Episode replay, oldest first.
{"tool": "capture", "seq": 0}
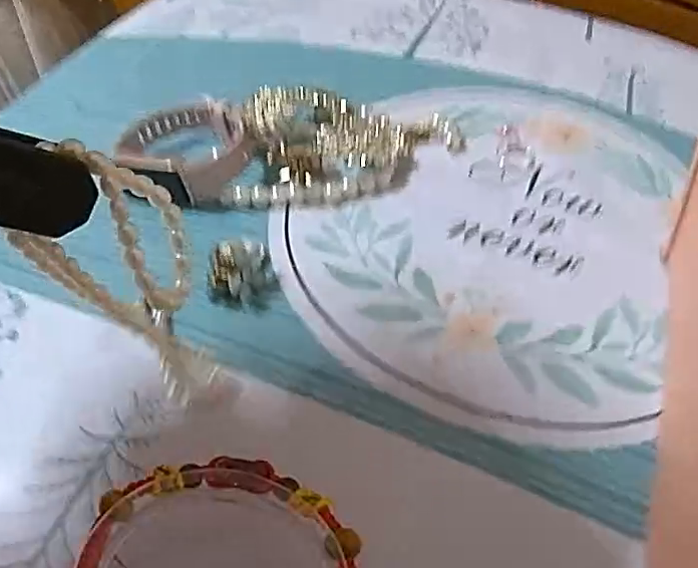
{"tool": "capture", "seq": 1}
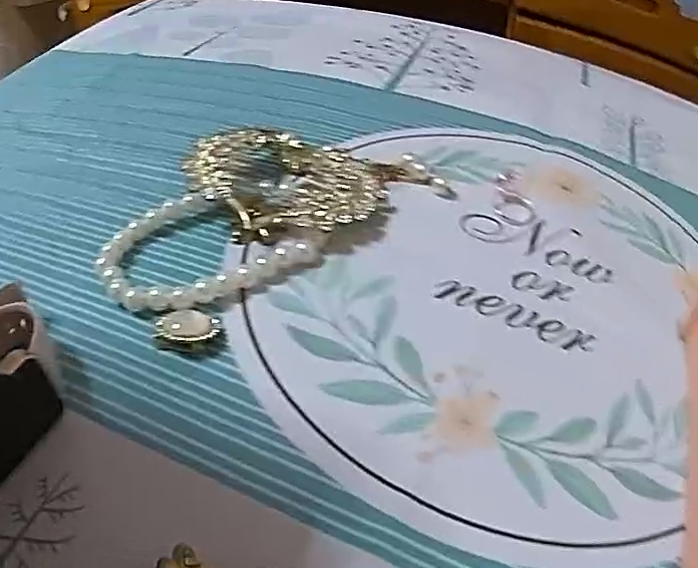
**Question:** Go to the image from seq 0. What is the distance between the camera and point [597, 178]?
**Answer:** Somewhere near 259 mm.

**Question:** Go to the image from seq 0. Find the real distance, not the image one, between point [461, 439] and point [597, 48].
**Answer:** The distance is about 303 mm.

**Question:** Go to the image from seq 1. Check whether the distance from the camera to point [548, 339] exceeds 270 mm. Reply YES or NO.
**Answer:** NO.

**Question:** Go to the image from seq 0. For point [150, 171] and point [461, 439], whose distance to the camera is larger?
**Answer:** Point [150, 171].

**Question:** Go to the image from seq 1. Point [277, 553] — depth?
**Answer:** That's 129 mm.

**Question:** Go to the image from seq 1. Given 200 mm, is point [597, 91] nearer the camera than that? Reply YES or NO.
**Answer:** NO.

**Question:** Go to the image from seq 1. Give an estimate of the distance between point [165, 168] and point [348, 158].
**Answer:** About 75 mm apart.

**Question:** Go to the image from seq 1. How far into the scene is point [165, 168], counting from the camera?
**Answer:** Point [165, 168] sits about 248 mm away.

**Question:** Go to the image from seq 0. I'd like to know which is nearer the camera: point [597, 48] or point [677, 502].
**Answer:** It's point [677, 502].

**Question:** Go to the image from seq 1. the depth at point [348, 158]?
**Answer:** Roughly 245 mm.

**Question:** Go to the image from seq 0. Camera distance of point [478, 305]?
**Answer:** Looks like 209 mm.

